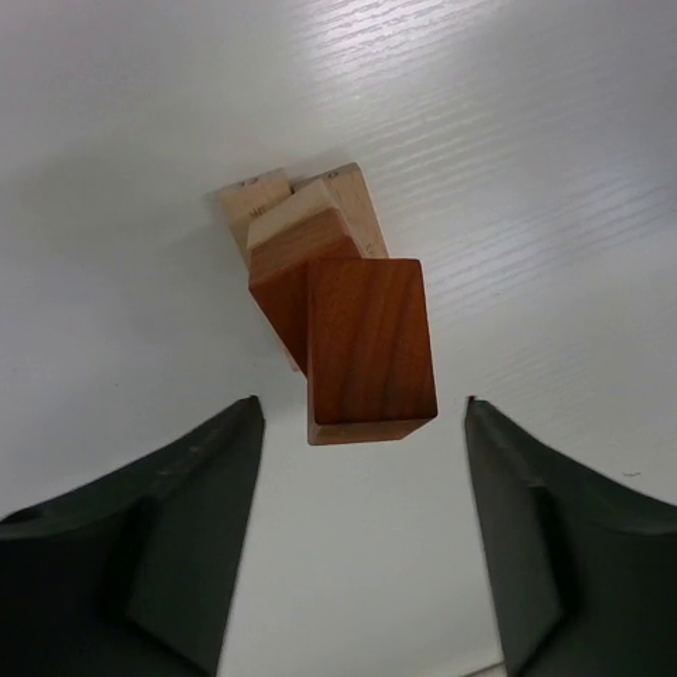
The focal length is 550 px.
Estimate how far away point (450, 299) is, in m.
0.235
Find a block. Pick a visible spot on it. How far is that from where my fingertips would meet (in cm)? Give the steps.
Where the fingertips would meet: at (361, 408), depth ≈ 14.9 cm
Block: at (373, 394), depth ≈ 13.0 cm
Forward = object depth − fingertip depth = 13.0 − 14.9 = -1.9 cm
Right of the fingertips ≈ 0.4 cm
Down from the fingertips ≈ -0.6 cm
Distance = √(forward² + right² + down²) = √((-1.9)² + 0.4² + (-0.6)²) = 2.0 cm
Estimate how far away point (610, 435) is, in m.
0.290
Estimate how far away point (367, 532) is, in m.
0.291
